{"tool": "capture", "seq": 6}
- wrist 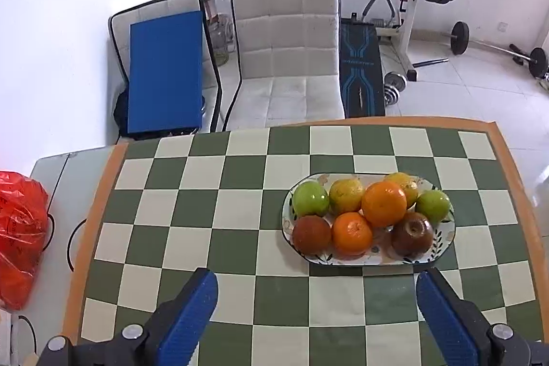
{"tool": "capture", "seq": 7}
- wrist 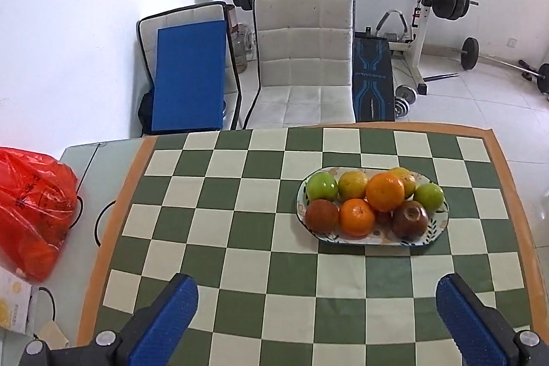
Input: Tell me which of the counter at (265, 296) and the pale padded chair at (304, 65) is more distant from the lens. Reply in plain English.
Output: The pale padded chair is the farther one.
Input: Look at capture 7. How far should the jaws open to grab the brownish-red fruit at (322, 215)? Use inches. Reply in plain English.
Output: Somewhere near 2.1 inches.
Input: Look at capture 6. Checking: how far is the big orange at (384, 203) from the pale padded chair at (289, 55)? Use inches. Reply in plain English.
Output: Roughly 34.5 inches in a straight line.
